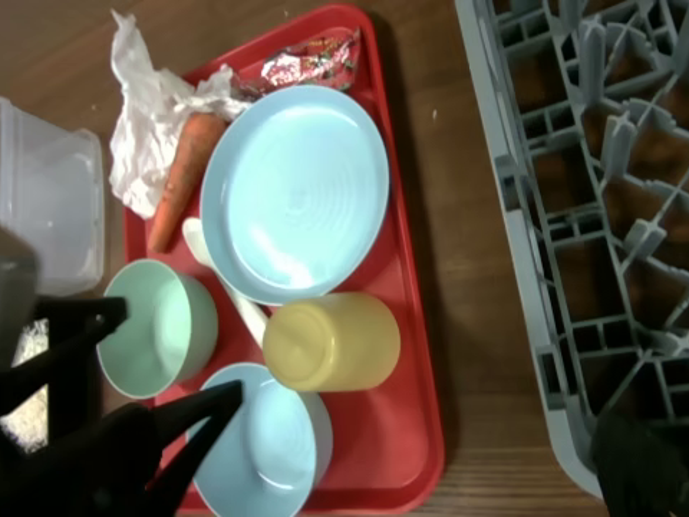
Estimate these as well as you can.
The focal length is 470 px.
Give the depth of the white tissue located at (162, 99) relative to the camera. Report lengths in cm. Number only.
42.4

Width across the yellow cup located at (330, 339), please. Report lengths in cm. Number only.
6.2

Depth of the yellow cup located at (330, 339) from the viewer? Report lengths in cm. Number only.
28.1

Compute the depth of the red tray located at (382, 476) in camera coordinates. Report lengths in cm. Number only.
34.3

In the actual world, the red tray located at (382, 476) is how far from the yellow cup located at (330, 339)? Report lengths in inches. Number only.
5.2

